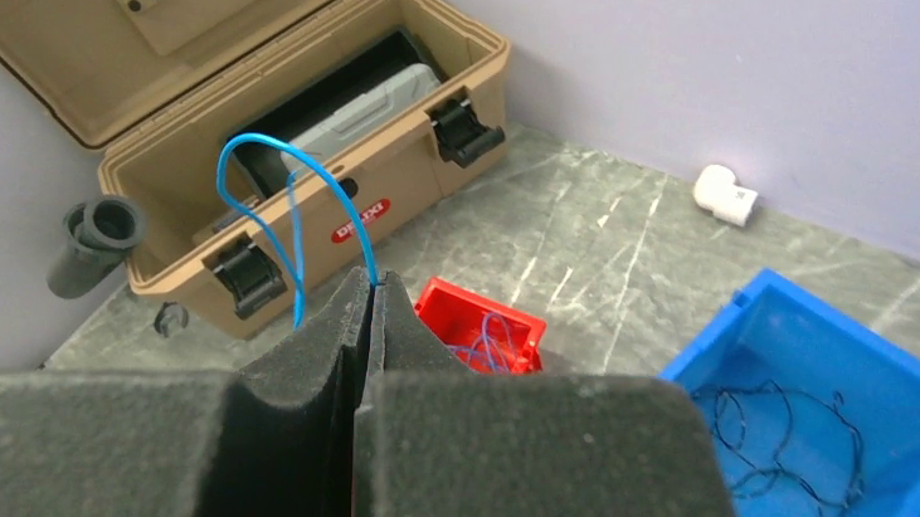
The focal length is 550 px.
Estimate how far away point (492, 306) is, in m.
0.503
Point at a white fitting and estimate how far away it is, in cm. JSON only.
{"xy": [725, 193], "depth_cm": 55.4}
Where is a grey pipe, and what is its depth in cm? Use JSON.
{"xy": [92, 240], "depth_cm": 49.1}
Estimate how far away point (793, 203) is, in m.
0.547
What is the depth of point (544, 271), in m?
0.596
